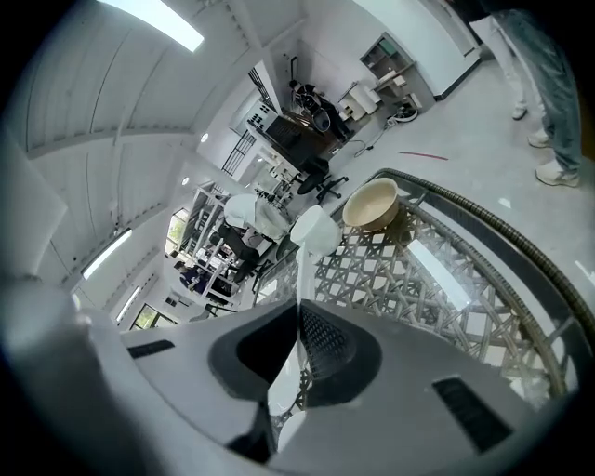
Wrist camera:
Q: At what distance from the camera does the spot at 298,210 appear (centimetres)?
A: About 306.9 cm.
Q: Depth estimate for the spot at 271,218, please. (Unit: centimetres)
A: Looks like 184.2 cm.
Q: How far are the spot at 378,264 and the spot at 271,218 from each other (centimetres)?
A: They're about 172.2 cm apart.
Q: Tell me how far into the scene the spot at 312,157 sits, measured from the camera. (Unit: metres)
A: Close to 1.744 m.
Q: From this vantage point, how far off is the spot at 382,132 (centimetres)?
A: The camera is 207.4 cm from the spot at 382,132.
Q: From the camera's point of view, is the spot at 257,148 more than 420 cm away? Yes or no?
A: Yes.
